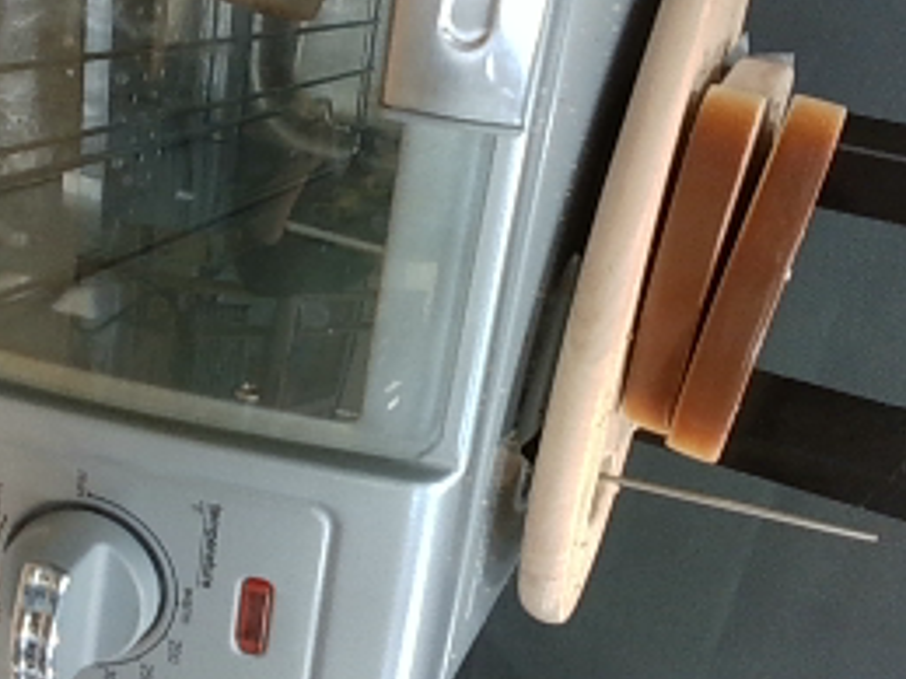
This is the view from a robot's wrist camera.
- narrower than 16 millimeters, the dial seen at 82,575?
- Nope.
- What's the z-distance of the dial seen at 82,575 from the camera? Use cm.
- 21.8 centimeters.
